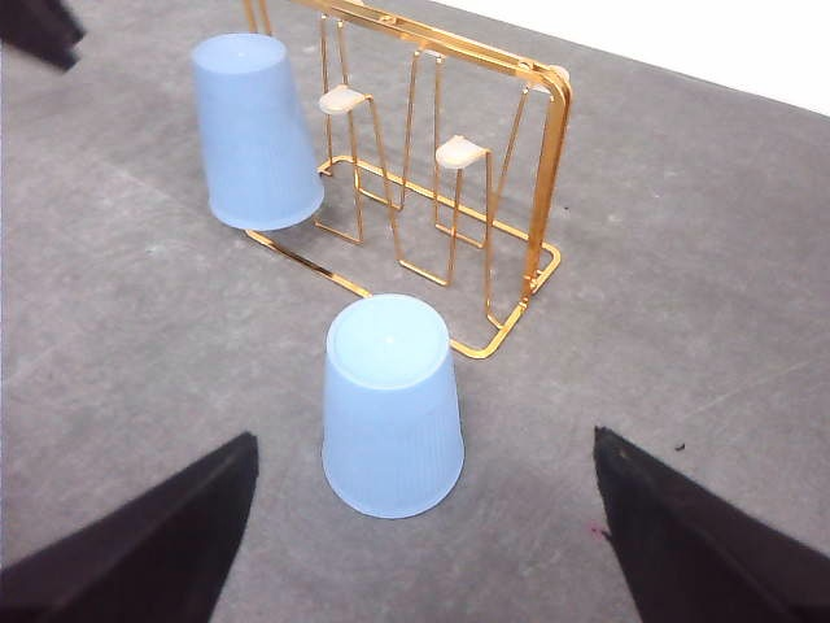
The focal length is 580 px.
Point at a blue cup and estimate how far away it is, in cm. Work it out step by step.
Pixel: (257, 152)
Opposite edges: (202, 139), (304, 122)
Apparent size = sqrt((304 - 202)^2 + (139 - 122)^2) = 103 px
Actual size: about 6.6 cm
Depth = focal length * actual size / apparent size = 580 * 6.6 / 103 = 37.2 cm
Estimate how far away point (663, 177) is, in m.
0.53
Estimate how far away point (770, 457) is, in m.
0.35
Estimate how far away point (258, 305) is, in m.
0.42
